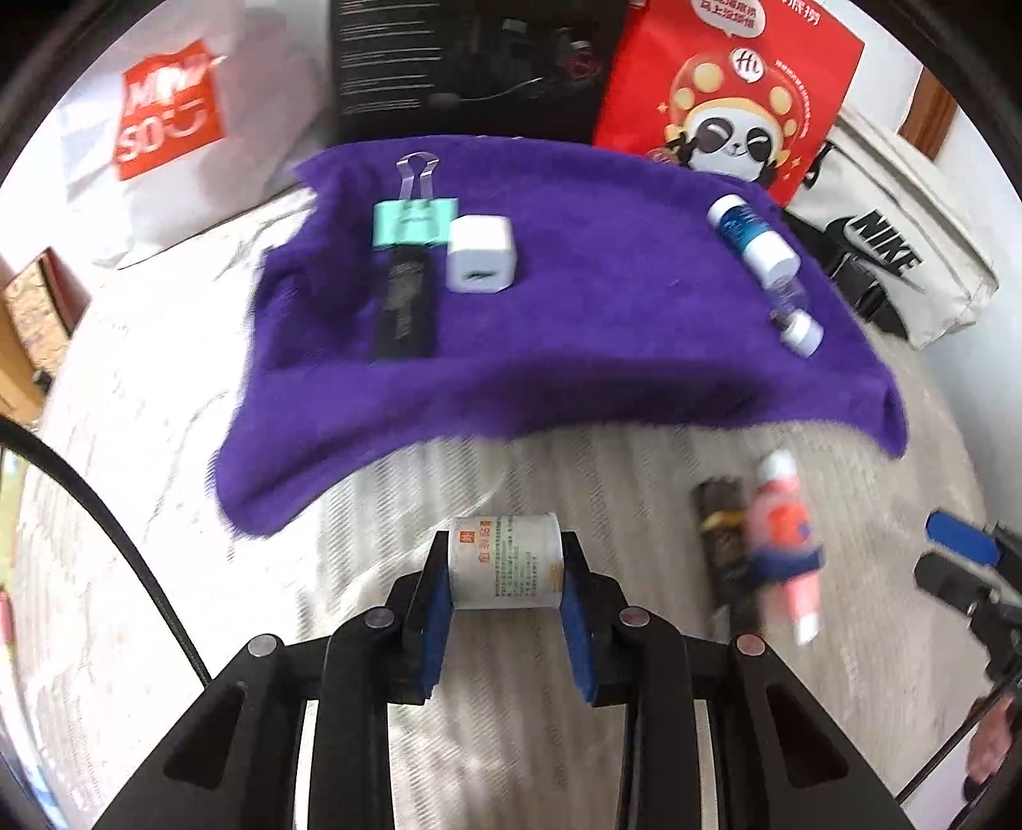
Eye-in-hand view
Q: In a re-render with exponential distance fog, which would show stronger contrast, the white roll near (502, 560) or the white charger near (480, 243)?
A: the white roll
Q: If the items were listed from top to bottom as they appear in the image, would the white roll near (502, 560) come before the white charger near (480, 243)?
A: no
